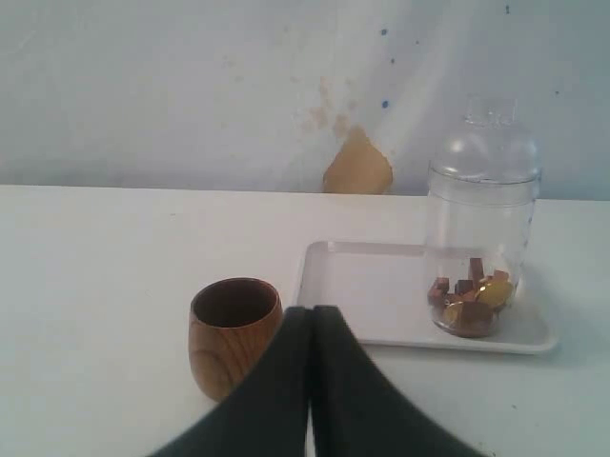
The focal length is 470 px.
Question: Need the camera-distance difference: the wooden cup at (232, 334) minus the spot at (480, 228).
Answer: -65 mm.

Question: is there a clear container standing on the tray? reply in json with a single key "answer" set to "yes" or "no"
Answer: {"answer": "yes"}

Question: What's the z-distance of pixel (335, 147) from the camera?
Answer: 746 mm.

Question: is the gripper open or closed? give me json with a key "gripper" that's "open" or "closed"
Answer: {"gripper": "closed"}

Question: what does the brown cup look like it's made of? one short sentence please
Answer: it looks like it's made of wood.

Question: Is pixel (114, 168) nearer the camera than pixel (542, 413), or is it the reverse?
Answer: Pixel (542, 413).

